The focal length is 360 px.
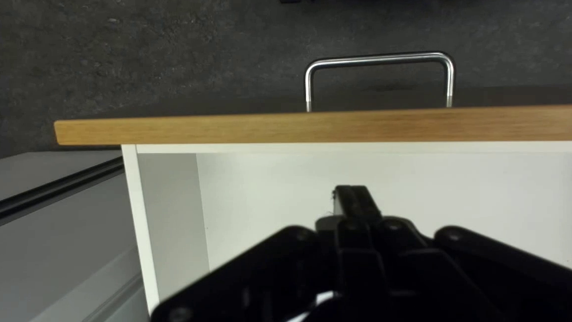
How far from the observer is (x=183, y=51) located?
1.130m

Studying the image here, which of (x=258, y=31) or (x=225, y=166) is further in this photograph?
(x=258, y=31)

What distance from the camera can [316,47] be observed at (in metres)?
1.023

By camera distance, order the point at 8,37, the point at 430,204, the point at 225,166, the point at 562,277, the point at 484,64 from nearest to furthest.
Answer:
the point at 562,277
the point at 430,204
the point at 225,166
the point at 484,64
the point at 8,37

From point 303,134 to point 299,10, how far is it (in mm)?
891

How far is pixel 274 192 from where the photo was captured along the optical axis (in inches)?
14.55

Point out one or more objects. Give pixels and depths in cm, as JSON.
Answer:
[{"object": "dark floor", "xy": [186, 48], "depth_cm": 112.6}]

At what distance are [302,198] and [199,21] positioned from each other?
90.7 cm

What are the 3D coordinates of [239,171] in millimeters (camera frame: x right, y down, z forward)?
(-49, 11, 377)

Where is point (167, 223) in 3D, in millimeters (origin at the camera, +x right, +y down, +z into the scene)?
(-112, 59, 342)

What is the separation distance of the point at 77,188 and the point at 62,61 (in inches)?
28.79

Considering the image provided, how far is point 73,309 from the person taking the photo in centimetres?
38.1

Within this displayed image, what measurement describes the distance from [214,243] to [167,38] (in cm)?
91.5

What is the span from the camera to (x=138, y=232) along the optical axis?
1.032 ft

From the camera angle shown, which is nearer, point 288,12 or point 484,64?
point 484,64

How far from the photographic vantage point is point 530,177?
30.3 cm

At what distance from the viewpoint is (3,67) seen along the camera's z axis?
1334 millimetres

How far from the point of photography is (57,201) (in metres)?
0.678
